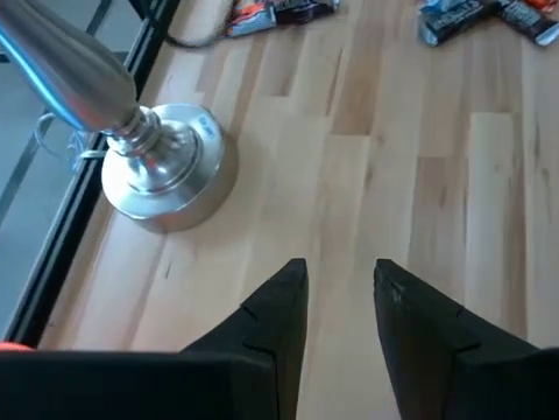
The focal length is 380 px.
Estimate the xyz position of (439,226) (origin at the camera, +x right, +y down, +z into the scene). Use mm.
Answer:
(133, 14, 302)

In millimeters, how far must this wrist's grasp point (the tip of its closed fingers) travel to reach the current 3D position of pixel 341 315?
202

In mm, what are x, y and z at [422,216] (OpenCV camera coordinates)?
(121, 5, 310)

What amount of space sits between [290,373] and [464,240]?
26.5 centimetres

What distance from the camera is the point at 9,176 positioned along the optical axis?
5.950ft

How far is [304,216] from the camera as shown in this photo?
0.34 metres

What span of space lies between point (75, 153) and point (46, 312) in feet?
0.57

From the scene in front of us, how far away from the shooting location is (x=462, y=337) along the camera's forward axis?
0.06 m

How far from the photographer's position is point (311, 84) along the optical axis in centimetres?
39.7

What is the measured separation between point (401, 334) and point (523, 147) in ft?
0.99

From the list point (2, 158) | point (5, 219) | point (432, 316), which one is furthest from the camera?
point (2, 158)

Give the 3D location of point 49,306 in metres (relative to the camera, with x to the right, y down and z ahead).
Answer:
(-0.217, 0.091, 0.373)

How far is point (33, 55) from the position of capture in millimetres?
237

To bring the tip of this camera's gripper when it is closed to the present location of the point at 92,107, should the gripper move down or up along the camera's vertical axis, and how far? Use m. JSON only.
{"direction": "up", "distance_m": 0.090}

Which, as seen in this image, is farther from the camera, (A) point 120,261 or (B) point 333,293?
(A) point 120,261

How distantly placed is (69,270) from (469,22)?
0.47m

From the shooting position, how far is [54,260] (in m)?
0.38

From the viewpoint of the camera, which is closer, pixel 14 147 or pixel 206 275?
pixel 206 275

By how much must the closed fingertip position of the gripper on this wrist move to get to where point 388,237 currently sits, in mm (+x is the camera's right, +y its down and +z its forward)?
(73, 3, 203)

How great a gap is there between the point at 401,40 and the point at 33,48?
32.5 cm

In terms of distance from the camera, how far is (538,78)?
1.074 feet

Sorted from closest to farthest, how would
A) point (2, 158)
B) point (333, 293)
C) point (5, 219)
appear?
point (333, 293) → point (5, 219) → point (2, 158)

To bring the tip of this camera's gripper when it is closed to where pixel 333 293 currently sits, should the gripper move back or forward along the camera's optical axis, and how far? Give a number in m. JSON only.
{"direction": "forward", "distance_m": 0.198}

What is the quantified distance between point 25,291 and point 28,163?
1729 mm

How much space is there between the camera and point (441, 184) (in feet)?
1.03

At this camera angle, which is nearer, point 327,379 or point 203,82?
point 327,379

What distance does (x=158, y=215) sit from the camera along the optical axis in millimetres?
345
